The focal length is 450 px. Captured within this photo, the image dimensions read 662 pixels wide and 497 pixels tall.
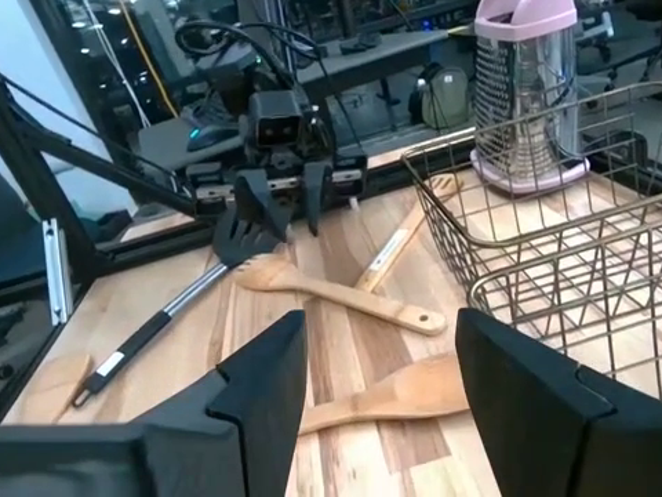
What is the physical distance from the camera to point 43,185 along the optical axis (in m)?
0.616

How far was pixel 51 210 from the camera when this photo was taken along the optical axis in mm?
634

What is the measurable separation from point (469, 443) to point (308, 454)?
0.371ft

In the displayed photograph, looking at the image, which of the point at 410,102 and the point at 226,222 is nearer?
the point at 226,222

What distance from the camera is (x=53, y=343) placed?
21.91 inches

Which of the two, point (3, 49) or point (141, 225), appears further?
point (3, 49)

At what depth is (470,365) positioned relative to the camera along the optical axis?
94mm

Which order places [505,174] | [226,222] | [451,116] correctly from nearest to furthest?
[505,174], [226,222], [451,116]

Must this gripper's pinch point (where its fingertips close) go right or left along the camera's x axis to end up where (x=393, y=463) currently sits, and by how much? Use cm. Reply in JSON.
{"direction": "right", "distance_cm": 2.8}

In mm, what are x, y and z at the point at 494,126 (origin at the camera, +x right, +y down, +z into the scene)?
(196, -146, 526)

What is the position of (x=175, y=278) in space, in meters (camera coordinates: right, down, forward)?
(-0.214, 0.041, 0.625)

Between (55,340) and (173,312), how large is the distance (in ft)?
0.554

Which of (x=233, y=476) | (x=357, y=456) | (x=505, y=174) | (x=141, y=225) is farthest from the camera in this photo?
(x=141, y=225)

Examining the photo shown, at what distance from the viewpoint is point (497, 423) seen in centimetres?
8.3

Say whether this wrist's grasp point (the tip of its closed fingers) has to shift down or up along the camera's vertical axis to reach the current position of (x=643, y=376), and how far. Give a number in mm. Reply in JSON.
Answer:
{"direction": "down", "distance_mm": 70}

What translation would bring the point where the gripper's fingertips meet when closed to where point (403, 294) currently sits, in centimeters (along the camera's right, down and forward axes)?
(6.0, 2.8, 34.6)

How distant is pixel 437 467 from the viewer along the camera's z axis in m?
0.286

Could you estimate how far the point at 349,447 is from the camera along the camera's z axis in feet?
1.036

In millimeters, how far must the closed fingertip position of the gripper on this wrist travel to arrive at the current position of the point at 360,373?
281

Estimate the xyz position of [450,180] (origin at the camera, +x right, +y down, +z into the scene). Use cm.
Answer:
(17.4, -9.9, 64.6)

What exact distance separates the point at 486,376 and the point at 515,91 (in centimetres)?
50.2

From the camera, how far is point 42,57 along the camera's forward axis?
289.0 cm

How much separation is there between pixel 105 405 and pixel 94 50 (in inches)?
140.87

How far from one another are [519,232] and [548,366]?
0.458 meters

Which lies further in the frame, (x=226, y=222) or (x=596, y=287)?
(x=226, y=222)

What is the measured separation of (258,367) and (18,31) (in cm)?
359.0

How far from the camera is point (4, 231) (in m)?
2.153
